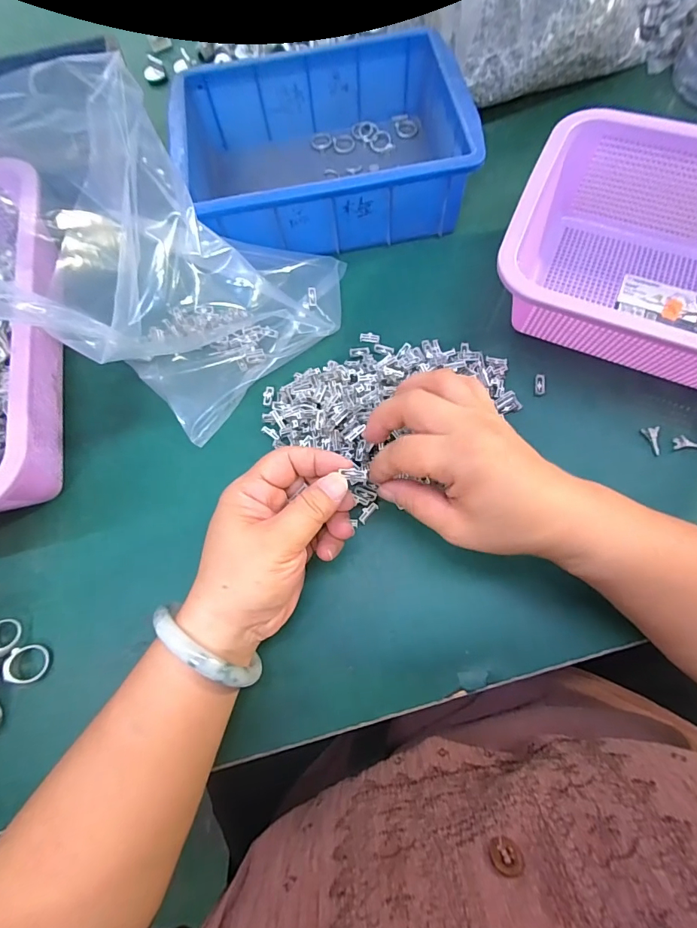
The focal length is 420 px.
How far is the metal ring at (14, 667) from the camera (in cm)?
27.7
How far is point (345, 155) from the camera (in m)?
0.342
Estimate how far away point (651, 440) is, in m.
0.302
